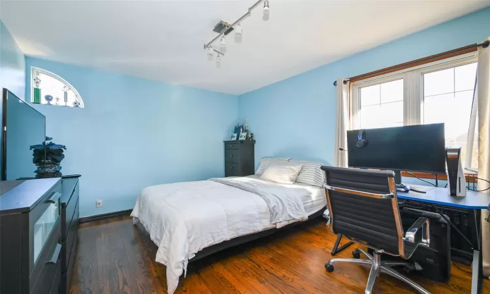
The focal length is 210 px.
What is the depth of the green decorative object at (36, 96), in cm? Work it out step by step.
Edges: (37, 87), (37, 103)
True size ≈ 22.2 cm
Size in pixels = 103 - 87 = 16 px
Depth = focal length × true size / size in pixels = 210 × 22.2 / 16 = 291.4 cm
